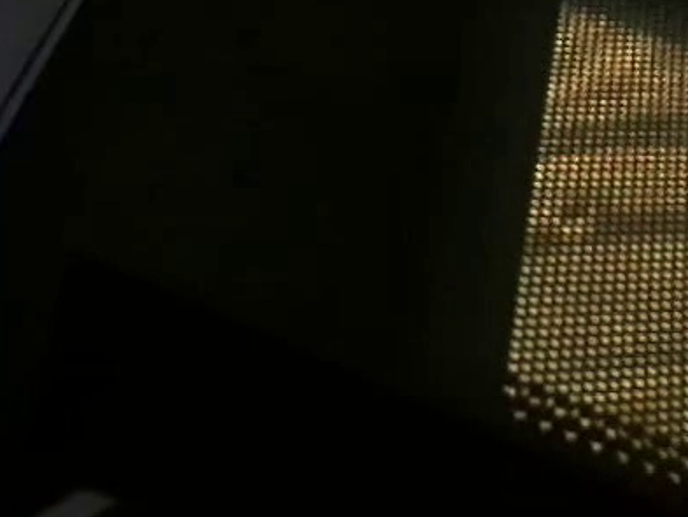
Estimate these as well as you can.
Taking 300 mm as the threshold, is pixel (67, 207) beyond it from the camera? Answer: no
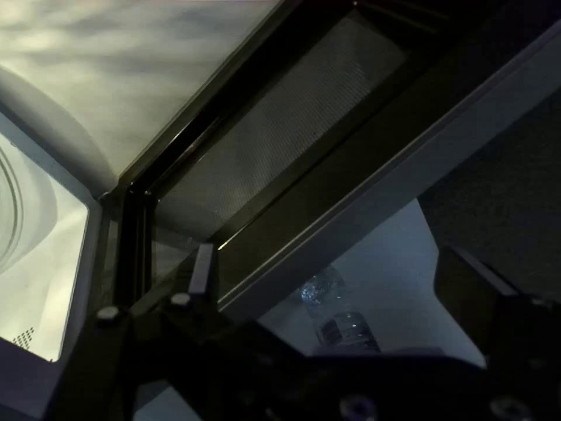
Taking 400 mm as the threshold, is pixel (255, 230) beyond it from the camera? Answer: no
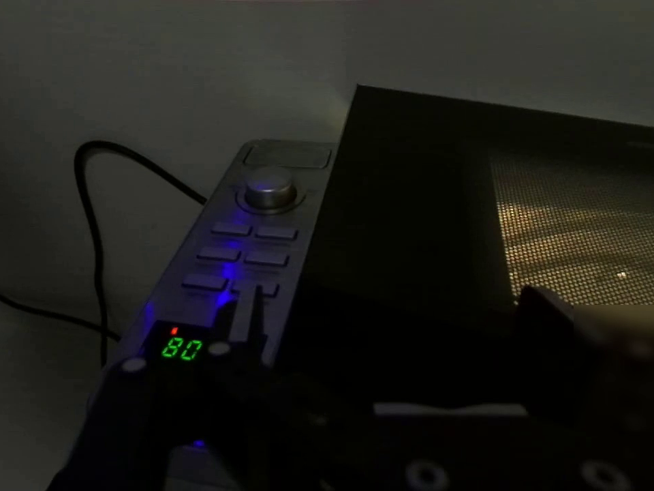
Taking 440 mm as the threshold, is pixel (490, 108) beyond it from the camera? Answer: no
